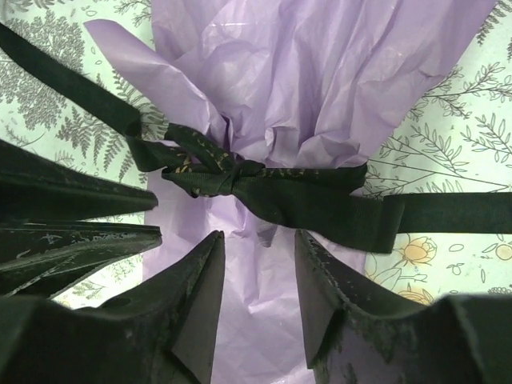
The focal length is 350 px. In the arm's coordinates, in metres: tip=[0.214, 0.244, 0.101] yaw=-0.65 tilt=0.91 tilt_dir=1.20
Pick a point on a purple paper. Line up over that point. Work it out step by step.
Purple paper: at (315, 70)
Going straight down, the gripper lands at: (281, 230)
Offset right in the picture ≈ 0.015 m
Offset up in the picture ≈ 0.087 m
Picture right, in the arm's axes = (cos(yaw), sin(yaw)) = (cos(-0.65), sin(-0.65)) = (0.796, -0.605)
Picture up, in the arm's axes = (-sin(yaw), cos(yaw)) = (0.605, 0.796)
Move = offset right × picture right + offset up × picture up = 0.015 × (0.796, -0.605) + 0.087 × (0.605, 0.796) = (0.065, 0.060) m
New position = tip + move = (0.214, 0.244) + (0.065, 0.060) = (0.279, 0.304) m
Distance to move = √(0.065² + 0.060²) = 0.088 m
Already lined up (within 0.02 m)? 0.088 ≥ 0.02, so no
